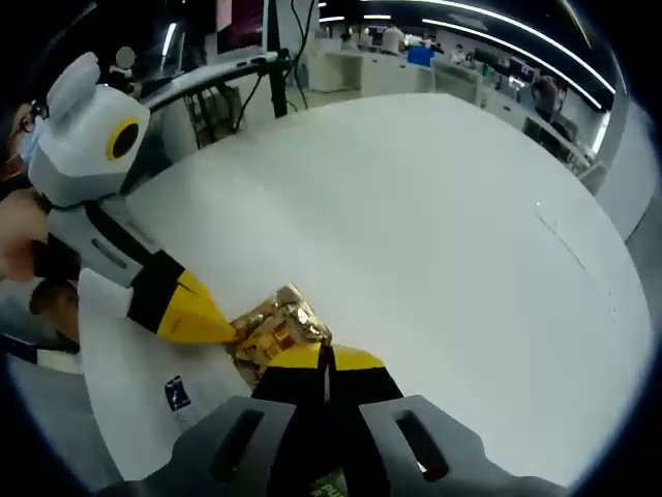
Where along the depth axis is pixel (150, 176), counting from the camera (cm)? 102.8 cm
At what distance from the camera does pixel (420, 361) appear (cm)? 12.0 cm
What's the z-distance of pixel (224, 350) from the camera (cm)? 12.5 cm
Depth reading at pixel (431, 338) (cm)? 12.9 cm
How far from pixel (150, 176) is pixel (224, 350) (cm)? 151.3 cm
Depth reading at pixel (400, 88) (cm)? 173.8 cm
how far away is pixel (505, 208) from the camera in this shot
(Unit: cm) 20.9 cm
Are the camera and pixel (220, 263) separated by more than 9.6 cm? Yes
